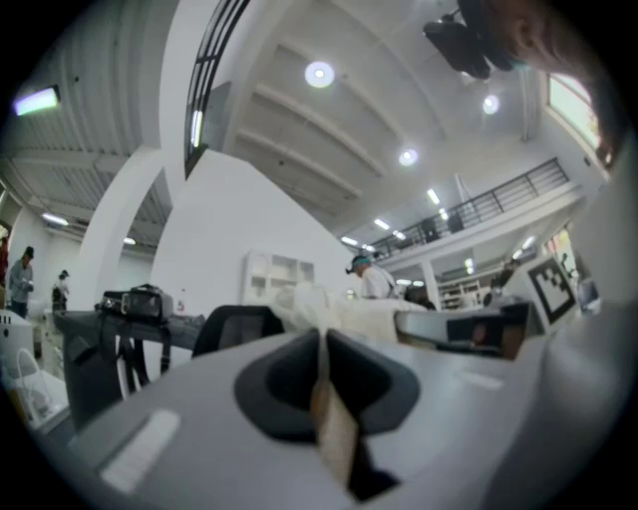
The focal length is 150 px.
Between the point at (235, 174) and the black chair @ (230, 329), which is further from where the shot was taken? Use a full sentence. Given the black chair @ (230, 329) and the point at (235, 174), the farther one from the lens is the point at (235, 174).
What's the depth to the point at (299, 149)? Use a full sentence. The range from the camera to the point at (299, 149) is 4.43 metres.
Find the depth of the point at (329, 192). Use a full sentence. Along the camera's viewing axis, the point at (329, 192) is 6.06 metres out.
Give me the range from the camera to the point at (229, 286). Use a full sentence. The distance between the camera and the point at (229, 286) comes out to 1.63 metres.
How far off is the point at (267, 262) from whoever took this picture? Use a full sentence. The estimated depth of the point at (267, 262) from the camera is 1.81 metres.
